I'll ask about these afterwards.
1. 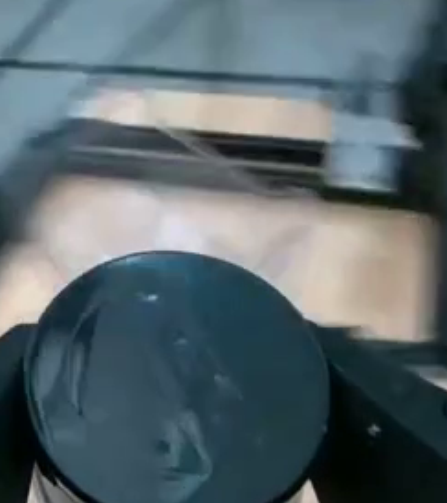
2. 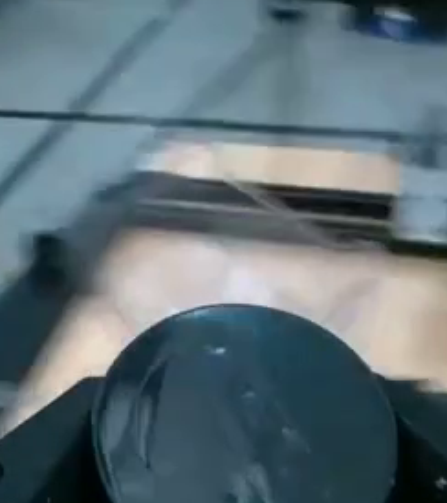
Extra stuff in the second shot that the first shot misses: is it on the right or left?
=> Left
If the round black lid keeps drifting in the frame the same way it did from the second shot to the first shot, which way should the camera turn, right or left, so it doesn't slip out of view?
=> Left
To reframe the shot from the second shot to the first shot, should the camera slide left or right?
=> Right
